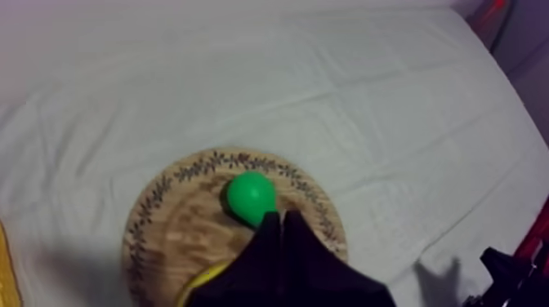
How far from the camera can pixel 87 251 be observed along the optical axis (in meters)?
0.375

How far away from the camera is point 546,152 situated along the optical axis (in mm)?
797

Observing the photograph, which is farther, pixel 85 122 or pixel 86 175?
pixel 85 122

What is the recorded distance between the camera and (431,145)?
622 mm

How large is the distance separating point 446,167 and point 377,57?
0.969 feet

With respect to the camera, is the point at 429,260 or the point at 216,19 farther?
the point at 216,19

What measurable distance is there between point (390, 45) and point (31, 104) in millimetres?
791

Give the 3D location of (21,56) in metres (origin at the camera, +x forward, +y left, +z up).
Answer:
(0.432, 0.477, 0.188)

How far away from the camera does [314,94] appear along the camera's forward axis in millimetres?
585

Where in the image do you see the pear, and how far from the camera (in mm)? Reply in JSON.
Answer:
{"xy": [249, 197], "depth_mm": 414}

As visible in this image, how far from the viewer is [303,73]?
1.965ft

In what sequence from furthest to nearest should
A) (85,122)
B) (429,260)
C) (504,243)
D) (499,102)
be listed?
(499,102) > (504,243) > (429,260) > (85,122)

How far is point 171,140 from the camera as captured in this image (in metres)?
0.475

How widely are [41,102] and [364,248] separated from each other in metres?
0.606

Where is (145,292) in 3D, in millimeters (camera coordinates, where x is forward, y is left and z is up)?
(372, 174, -184)

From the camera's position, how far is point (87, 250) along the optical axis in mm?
375

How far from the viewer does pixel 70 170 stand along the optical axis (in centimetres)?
40.9

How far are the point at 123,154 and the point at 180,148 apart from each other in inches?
3.55
